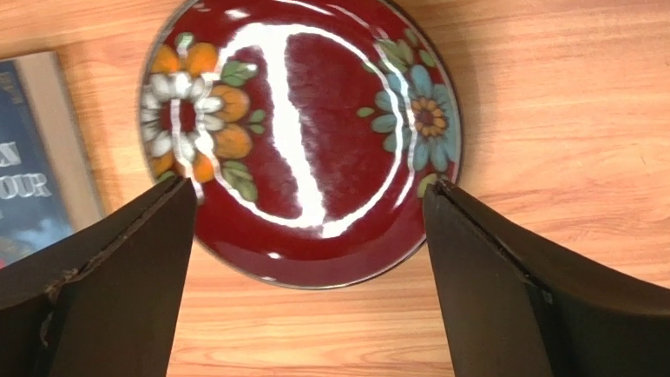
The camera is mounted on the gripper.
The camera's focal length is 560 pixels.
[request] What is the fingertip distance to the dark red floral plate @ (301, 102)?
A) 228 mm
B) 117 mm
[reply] B)
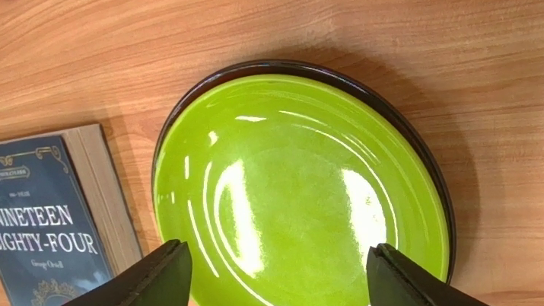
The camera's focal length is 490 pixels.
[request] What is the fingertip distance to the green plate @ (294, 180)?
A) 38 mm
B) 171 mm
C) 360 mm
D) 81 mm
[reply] D)
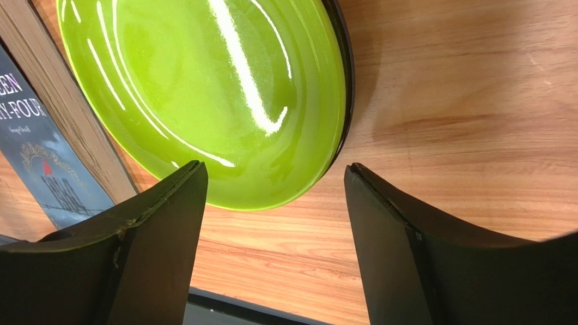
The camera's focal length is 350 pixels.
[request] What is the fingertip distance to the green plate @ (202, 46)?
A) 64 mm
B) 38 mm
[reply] A)
